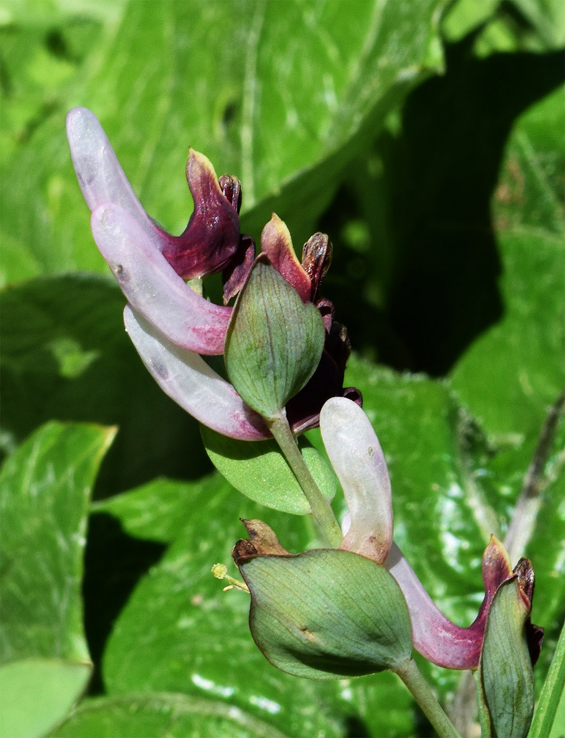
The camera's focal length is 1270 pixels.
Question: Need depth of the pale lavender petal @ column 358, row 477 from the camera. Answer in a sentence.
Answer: The camera's distance to the pale lavender petal @ column 358, row 477 comes out to 9 cm.

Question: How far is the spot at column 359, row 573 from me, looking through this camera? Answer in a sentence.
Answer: The camera is separated from the spot at column 359, row 573 by 9 cm.

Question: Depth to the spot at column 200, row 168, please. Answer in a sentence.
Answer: The camera's distance to the spot at column 200, row 168 comes out to 9 cm.

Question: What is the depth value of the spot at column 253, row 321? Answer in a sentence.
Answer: Measured from the camera, the spot at column 253, row 321 is 9 cm away.

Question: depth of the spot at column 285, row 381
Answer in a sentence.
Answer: The scene depth at the spot at column 285, row 381 is 9 cm.

